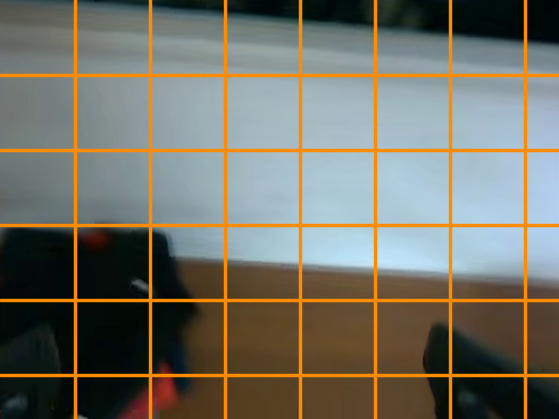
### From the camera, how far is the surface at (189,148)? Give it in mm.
Approx. 460 millimeters

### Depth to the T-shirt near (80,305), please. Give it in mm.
Approx. 439 millimeters

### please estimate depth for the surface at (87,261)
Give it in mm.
Approx. 483 millimeters

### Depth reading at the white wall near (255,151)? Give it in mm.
Approx. 470 millimeters

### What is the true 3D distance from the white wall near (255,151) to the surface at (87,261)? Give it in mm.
Approx. 267 millimeters

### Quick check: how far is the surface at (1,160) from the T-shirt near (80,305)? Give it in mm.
Approx. 217 millimeters

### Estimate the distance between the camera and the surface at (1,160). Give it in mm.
Approx. 456 millimeters

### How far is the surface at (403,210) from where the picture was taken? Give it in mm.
Approx. 567 millimeters

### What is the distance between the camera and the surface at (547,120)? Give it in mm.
Approx. 457 millimeters

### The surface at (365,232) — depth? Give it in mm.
Approx. 602 millimeters

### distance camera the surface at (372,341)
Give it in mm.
Approx. 599 millimeters

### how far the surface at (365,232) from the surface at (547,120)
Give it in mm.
Approx. 264 millimeters

